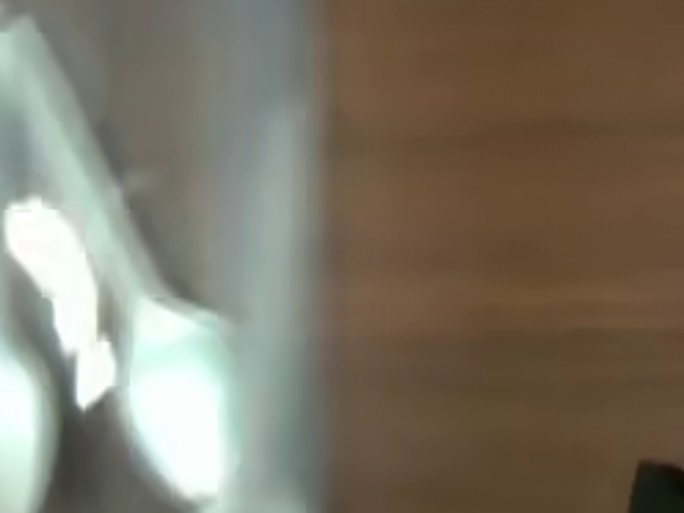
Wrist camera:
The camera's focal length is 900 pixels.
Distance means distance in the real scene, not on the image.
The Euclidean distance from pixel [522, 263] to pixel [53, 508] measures 15.9 cm.
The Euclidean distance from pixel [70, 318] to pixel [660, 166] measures 18.0 cm.
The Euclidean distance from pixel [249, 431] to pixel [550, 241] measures 10.2 cm.
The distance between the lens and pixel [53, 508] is 27.6 cm.
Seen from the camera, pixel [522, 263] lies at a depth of 25.4 cm.
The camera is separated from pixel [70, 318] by 27.9 cm.
